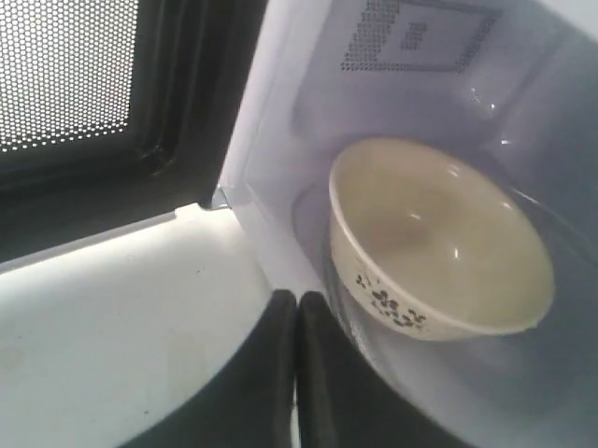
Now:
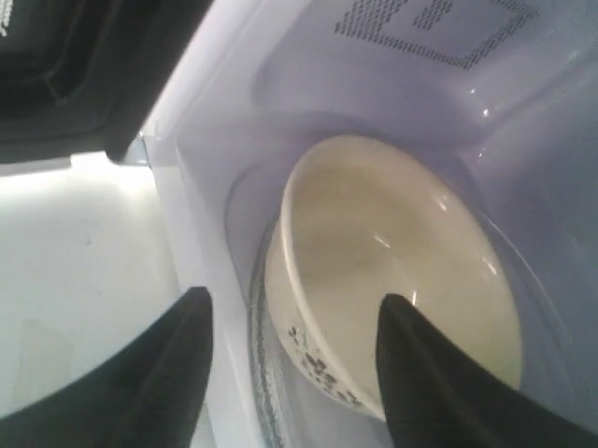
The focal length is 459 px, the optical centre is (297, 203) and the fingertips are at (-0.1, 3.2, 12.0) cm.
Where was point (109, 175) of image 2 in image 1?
[203, 220]
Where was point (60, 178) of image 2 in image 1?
[169, 228]
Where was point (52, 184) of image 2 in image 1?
[164, 233]
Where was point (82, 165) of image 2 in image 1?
[183, 215]
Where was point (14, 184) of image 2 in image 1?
[141, 236]
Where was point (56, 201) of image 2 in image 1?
[170, 243]
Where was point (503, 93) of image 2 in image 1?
[498, 85]
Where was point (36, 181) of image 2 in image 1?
[155, 232]
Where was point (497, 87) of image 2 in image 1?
[491, 80]
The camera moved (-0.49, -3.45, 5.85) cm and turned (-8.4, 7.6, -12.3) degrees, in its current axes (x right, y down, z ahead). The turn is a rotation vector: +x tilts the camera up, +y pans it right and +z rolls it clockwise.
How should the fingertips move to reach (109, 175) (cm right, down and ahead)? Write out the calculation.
Same point in image 1: (203, 220)
Lens distortion: small
With the camera's turn undone = (203, 220) rotated by (8.4, -7.6, 12.3) degrees = (142, 124)
Disparity in y = 124 − 175 = -51 px
Pixels from centre = 124 − 203 = -79 px
Depth = (focal length × move down − pixels from centre × move ahead) ÷ disparity = (459 × (-3.45) − (-79) × 5.85) ÷ (-51) = (-1583.55 − (-462.15)) ÷ (-51) = -1121.4 ÷ (-51) = 22.0 cm
Right of the camera = (x − centre x) × depth ÷ focal length = (109 − 297) × 22.0 ÷ 459 = -9.0 cm
Down from the camera = (y − centre y) × depth ÷ focal length = (175 − 203) × 22.0 ÷ 459 = -1.3 cm
From the fingertips = (right, down, depth) − fingertips = (-9.0, -1.3, 22.0) − (-0.1, 3.2, 12.0) = (-8.9, -4.5, 10.0) cm
Between the fingers? no
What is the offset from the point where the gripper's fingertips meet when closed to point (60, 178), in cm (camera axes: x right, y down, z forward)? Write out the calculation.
Same point in image 1: (169, 228)
Lens distortion: small
With the camera's turn undone = (169, 228) rotated by (8.4, -7.6, 12.3) degrees = (104, 124)
Disparity in y = 124 − 178 = -54 px
Pixels from centre = 124 − 203 = -79 px
Depth = (focal length × move down − pixels from centre × move ahead) ÷ disparity = (459 × (-3.45) − (-79) × 5.85) ÷ (-54) = (-1583.55 − (-462.15)) ÷ (-54) = -1121.4 ÷ (-54) = 20.8 cm
Right of the camera = (x − centre x) × depth ÷ focal length = (60 − 297) × 20.8 ÷ 459 = -10.7 cm
Down from the camera = (y − centre y) × depth ÷ focal length = (178 − 203) × 20.8 ÷ 459 = -1.1 cm
From the fingertips = (right, down, depth) − fingertips = (-10.7, -1.1, 20.8) − (-0.1, 3.2, 12.0) = (-10.6, -4.3, 8.8) cm
Between the fingers? no
